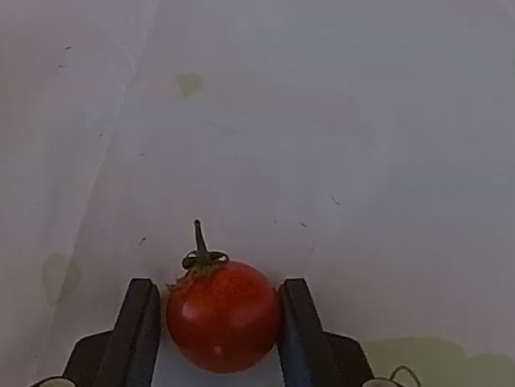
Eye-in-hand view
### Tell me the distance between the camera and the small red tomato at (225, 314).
10.1 centimeters.

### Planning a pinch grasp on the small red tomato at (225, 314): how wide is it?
2.5 centimeters.

